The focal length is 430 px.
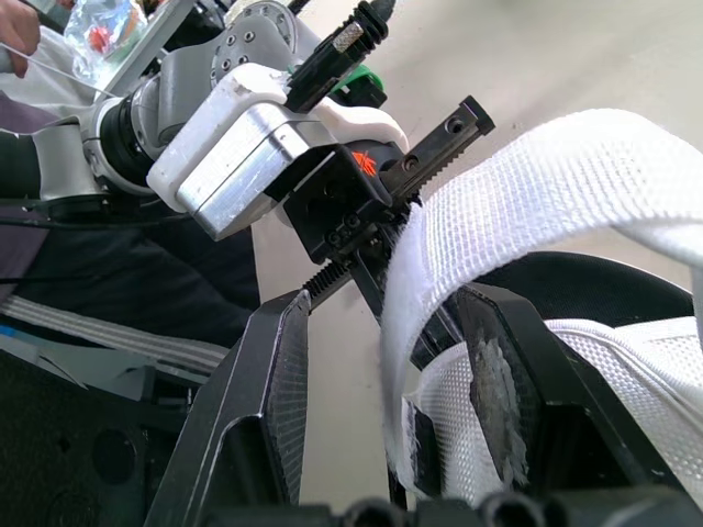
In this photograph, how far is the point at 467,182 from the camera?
8.5cm

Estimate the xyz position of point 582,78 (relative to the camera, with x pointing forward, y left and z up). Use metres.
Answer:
(0.204, -0.111, 0.090)

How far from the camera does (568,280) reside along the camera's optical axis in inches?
6.15

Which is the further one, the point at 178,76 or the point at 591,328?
the point at 178,76

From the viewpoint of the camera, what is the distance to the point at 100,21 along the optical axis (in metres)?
1.02

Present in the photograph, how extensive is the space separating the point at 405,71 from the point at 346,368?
0.20 m

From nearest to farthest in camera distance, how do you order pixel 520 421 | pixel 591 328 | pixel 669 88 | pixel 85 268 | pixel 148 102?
pixel 520 421, pixel 591 328, pixel 669 88, pixel 148 102, pixel 85 268

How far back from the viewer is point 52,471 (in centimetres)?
20.8

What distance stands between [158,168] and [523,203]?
94 millimetres

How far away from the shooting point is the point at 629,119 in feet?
0.24

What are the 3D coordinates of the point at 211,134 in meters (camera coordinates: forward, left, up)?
(0.111, 0.037, 0.034)

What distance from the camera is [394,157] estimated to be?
167mm

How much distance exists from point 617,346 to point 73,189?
30.3 centimetres

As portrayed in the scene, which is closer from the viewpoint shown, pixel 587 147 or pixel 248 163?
pixel 587 147

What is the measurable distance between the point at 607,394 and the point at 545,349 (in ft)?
0.04

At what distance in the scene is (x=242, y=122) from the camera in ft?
0.36

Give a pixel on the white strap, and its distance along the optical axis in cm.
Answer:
[527,187], 7.5 cm

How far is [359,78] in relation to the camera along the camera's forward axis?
7.06 inches
